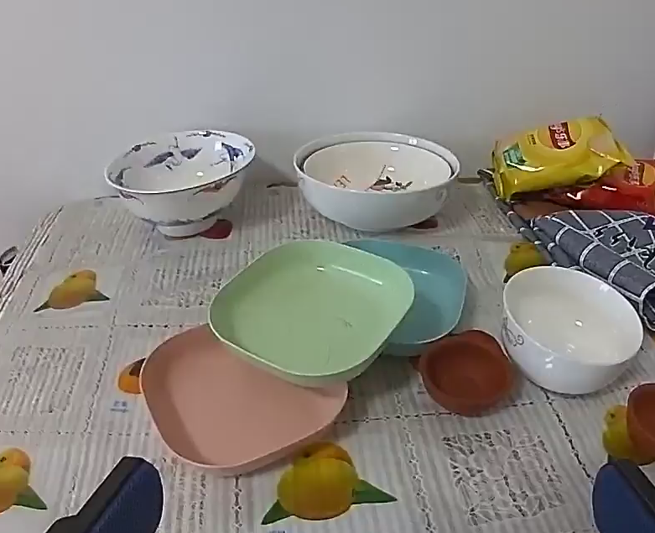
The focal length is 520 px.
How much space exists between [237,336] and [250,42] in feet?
1.333

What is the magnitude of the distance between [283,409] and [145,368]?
111 millimetres

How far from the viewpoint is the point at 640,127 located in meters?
0.722

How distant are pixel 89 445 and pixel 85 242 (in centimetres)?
31.0

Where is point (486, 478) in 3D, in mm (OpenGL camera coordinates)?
(106, -143, -317)

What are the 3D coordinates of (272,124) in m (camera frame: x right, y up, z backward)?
(-0.075, 0.191, -0.677)

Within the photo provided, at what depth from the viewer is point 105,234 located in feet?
1.963

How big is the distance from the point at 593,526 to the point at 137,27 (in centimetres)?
71.0

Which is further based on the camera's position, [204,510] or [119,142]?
[119,142]

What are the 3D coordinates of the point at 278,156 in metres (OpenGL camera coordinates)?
(-0.069, 0.152, -0.701)

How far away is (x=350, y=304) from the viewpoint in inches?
16.35

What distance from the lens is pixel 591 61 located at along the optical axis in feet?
2.168

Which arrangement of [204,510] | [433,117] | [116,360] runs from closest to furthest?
[204,510] → [116,360] → [433,117]

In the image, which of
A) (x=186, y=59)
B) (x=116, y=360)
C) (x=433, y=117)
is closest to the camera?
(x=116, y=360)

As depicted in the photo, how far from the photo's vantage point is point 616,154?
1.850 feet

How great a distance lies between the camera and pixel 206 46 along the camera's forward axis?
0.612m

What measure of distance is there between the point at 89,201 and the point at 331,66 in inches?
14.95

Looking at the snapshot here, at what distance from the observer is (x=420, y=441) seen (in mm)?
349

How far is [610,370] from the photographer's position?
0.332 meters

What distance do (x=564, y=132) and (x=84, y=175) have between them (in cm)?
65.9

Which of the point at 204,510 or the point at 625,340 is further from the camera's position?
the point at 625,340

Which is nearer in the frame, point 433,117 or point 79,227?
point 79,227

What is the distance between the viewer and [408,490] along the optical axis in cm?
31.6
